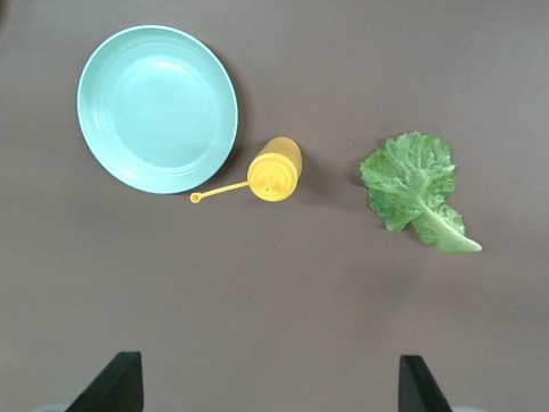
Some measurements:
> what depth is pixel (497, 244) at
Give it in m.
0.548 m
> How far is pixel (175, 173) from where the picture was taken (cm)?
56.7 cm
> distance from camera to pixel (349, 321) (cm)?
60.2 cm
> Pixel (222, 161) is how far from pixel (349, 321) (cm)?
27.8 cm
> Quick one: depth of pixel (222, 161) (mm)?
540 mm
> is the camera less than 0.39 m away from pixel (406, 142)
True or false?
false
